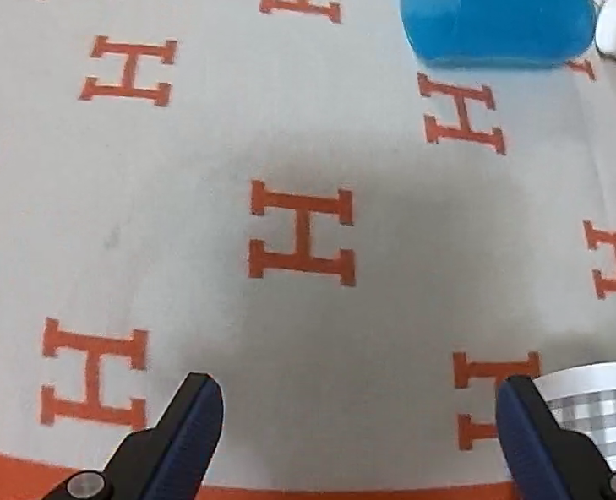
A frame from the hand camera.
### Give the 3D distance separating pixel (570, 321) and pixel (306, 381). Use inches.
5 inches

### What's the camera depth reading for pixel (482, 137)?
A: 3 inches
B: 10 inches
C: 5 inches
B

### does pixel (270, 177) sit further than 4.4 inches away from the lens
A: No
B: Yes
B

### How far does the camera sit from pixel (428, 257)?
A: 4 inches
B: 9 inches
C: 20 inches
B

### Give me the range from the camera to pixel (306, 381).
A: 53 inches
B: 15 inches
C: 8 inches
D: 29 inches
C

